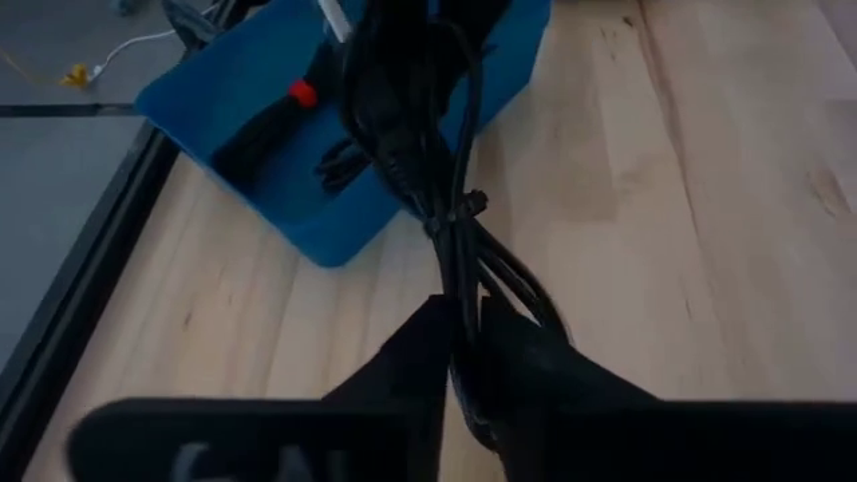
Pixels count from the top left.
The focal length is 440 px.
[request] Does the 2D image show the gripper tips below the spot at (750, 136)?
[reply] yes
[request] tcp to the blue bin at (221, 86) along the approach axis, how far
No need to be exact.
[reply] 0.26 m
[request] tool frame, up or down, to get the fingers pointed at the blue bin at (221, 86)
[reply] up
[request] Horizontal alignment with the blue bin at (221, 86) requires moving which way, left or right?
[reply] left
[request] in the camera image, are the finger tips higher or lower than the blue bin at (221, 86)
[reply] lower
